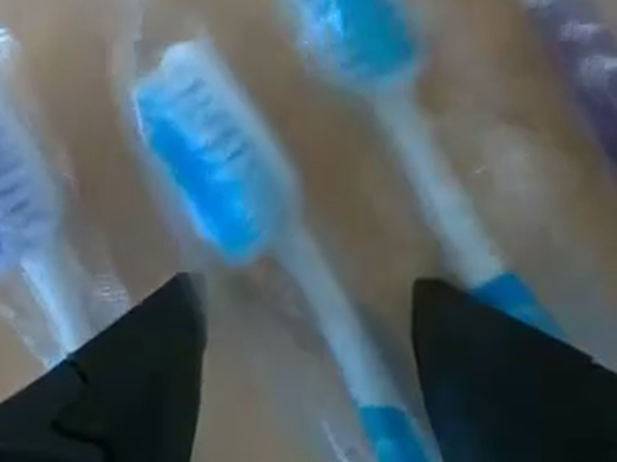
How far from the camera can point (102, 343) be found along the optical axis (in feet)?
0.26

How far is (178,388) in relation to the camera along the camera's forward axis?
0.09 metres

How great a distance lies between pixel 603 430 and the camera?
0.06 meters

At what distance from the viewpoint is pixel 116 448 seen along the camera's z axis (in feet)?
0.20

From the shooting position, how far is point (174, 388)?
83mm

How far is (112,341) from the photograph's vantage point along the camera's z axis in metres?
0.08

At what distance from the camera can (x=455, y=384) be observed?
9.2 cm

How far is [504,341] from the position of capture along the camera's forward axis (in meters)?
0.08

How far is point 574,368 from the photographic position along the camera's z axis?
0.08 metres
